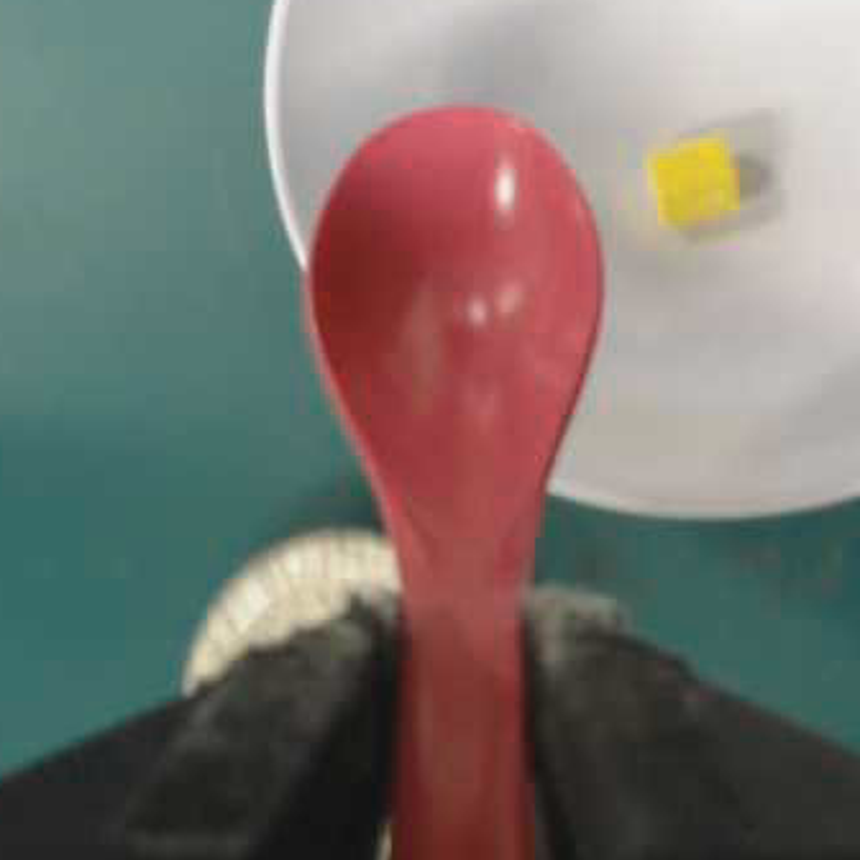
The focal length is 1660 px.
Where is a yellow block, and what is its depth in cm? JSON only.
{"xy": [689, 177], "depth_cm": 30.8}
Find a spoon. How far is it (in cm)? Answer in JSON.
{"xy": [433, 382], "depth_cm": 17.1}
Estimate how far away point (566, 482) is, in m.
0.255
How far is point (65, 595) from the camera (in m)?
0.352
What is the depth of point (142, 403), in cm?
35.3
